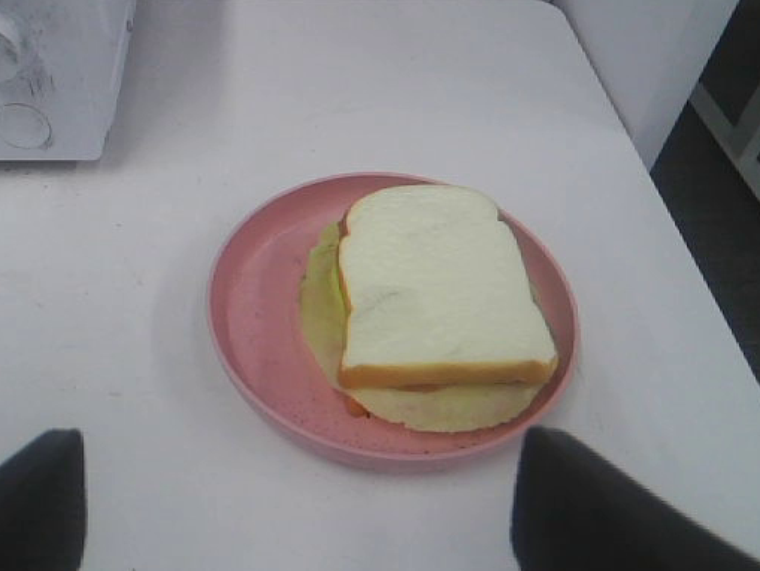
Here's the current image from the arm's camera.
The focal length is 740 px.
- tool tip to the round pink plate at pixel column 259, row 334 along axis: 301 millimetres
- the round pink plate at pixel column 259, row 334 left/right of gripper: left
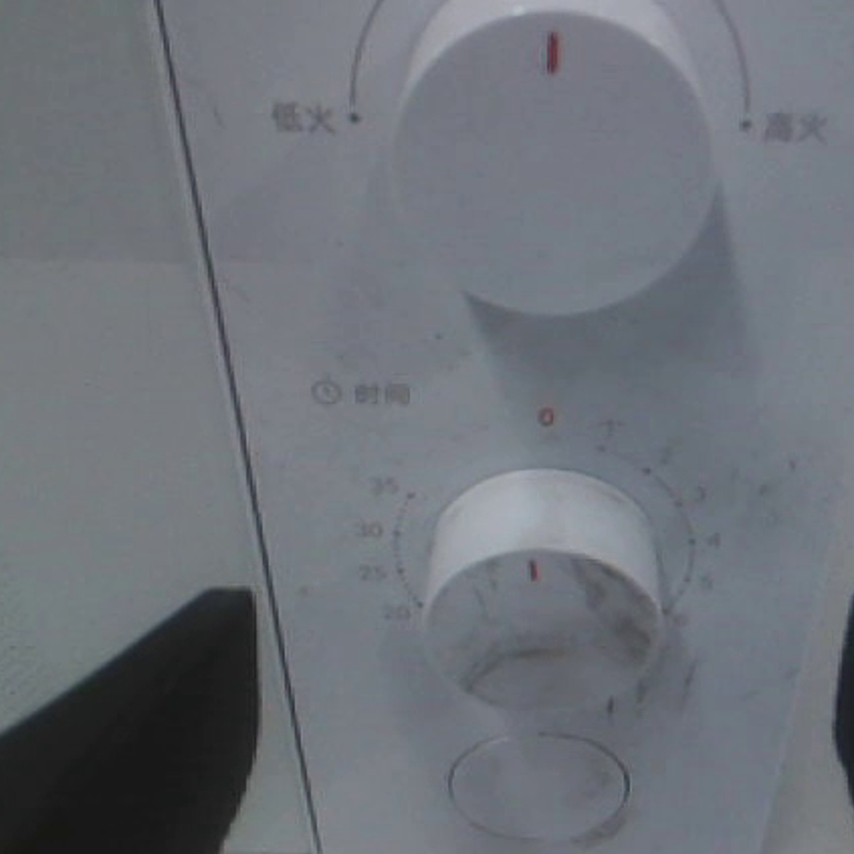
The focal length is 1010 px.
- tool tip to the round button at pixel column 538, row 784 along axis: 59 millimetres
